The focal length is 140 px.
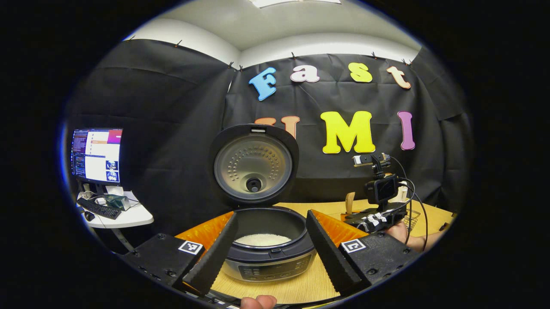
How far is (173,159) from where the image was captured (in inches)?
27.59

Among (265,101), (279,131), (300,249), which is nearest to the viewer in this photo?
(300,249)

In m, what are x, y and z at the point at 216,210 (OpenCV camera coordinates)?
(-0.433, 0.458, 0.881)

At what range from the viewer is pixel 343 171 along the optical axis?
2.350ft

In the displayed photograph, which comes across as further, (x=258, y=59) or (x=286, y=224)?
(x=258, y=59)

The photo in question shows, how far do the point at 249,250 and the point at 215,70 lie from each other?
1334 millimetres

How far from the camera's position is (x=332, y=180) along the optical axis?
0.739 m

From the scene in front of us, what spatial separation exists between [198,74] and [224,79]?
0.265 meters

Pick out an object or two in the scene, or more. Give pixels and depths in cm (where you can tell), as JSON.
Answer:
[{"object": "rice cooker", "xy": [268, 257], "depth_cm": 14.3}, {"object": "monitor", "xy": [97, 155]}]

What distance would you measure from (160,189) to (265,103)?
38.98 inches

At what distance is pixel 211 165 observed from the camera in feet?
0.909

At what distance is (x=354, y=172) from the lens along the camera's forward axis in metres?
0.693

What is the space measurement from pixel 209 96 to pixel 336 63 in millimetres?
1039

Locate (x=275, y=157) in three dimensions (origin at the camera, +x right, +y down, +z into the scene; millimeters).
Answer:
(2, 5, 326)

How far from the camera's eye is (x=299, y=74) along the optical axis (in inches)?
33.56

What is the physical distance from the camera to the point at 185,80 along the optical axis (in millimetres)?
686

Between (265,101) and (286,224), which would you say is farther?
(265,101)

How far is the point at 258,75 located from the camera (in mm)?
968
